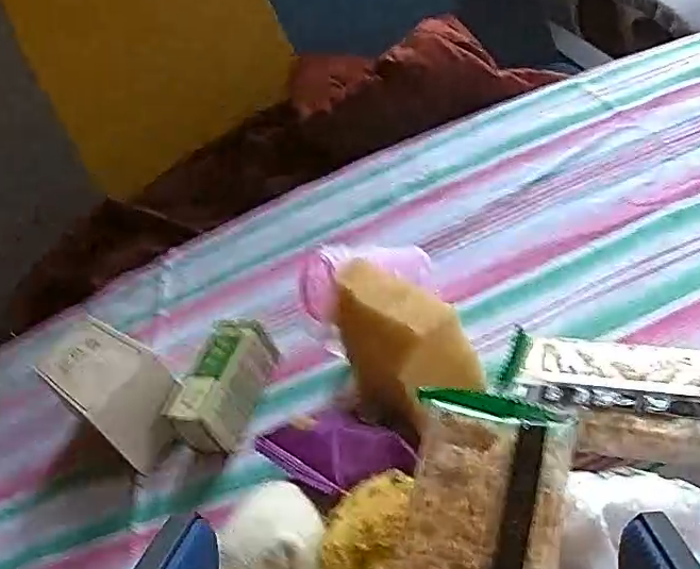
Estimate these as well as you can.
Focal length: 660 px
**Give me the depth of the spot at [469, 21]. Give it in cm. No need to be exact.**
About 92 cm.

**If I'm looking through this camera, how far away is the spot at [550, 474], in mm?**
I'd say 195 mm.

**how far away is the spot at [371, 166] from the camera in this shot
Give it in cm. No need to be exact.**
It's 50 cm away.

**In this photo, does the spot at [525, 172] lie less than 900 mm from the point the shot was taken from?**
Yes.

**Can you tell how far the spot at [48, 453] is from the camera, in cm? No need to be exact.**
It's roughly 40 cm from the lens.

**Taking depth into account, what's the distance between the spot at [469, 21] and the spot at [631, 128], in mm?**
About 597 mm.

